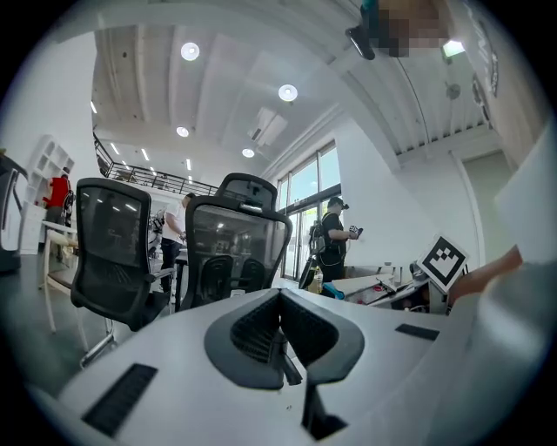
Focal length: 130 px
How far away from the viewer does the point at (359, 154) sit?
About 245.6 cm.
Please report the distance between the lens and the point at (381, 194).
About 200.3 cm.
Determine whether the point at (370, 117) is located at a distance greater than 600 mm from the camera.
Yes.
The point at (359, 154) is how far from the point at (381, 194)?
About 112.0 cm.
